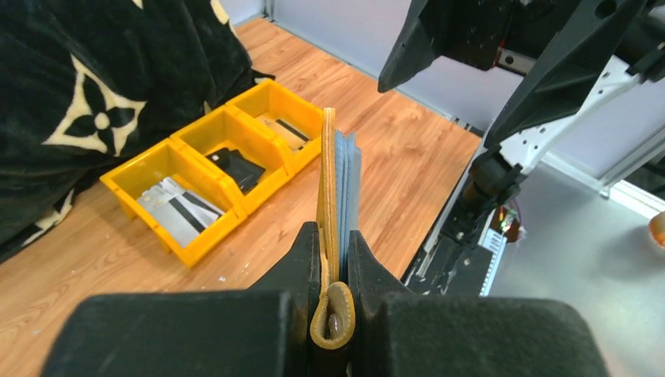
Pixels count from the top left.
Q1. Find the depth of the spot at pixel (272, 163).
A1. 24 in

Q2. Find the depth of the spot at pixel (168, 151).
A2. 22 in

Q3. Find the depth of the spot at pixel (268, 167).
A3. 25 in

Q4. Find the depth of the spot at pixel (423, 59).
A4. 9 in

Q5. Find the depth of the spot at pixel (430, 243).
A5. 24 in

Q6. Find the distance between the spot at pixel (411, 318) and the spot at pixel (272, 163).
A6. 24 in

